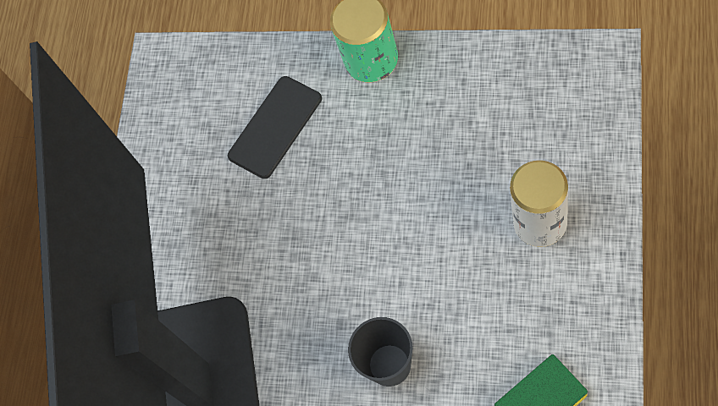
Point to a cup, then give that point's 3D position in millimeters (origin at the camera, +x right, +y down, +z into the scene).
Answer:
(381, 351), at (27, 180, 1380)

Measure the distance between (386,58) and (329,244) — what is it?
25.5cm

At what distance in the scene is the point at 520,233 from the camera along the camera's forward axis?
138.4 centimetres

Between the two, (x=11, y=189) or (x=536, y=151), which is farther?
(x=11, y=189)

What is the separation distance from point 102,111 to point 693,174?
1.232 metres

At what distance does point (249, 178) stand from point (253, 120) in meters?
0.082

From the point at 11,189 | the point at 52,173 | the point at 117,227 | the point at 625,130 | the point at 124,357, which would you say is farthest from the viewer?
the point at 11,189

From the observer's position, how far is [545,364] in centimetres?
132.2

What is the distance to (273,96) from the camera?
1.531 meters

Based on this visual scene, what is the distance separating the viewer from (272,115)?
4.988 ft

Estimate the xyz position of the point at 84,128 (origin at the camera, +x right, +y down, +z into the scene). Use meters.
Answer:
(-0.289, -0.078, 1.198)

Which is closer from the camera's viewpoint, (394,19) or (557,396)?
(557,396)

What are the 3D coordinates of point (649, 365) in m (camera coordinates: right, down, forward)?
(0.527, 0.295, 2.062)

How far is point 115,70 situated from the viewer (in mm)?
2482

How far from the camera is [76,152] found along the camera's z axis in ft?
3.795

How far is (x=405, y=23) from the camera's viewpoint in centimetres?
241.0

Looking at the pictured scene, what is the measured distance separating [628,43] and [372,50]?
33.7 centimetres

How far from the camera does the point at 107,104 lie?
245.4cm
